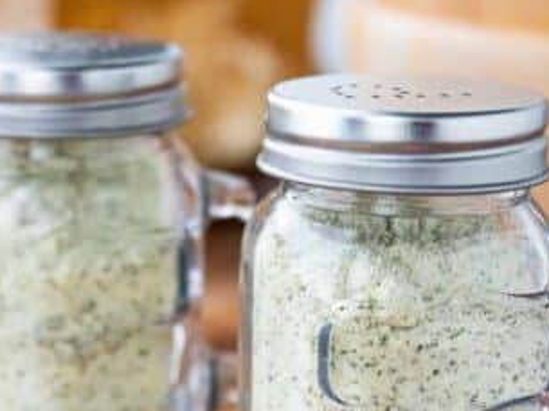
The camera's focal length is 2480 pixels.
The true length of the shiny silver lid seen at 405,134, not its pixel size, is 1.8 inches.
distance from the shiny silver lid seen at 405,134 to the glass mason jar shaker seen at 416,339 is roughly 1.3 inches
